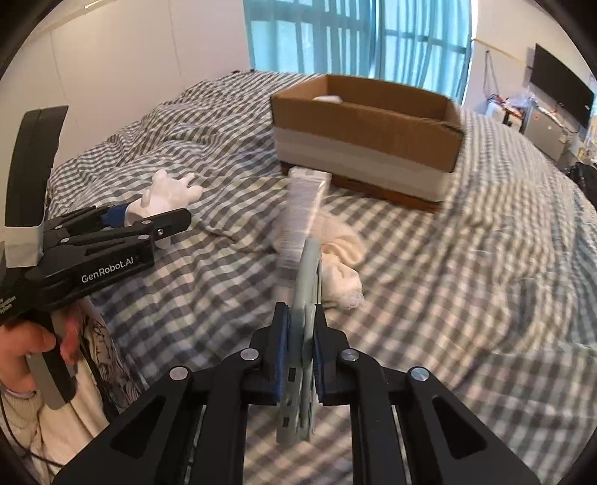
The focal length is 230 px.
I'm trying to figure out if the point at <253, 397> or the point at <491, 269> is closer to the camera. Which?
the point at <253, 397>
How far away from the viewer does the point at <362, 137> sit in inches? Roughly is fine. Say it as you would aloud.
eight inches
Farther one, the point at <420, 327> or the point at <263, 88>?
the point at <263, 88>
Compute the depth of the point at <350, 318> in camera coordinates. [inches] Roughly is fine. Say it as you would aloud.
seven inches
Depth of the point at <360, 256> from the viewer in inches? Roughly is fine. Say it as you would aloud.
eight inches
